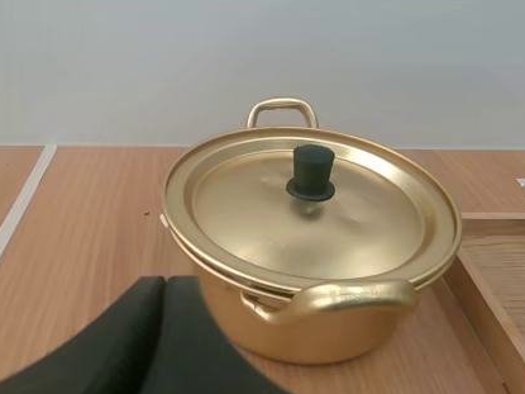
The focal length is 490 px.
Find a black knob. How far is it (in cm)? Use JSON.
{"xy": [313, 161], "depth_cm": 27.1}
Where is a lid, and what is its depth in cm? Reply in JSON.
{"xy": [290, 209], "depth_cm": 27.5}
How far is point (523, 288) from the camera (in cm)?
32.2
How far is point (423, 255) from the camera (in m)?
0.249
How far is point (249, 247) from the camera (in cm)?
25.3
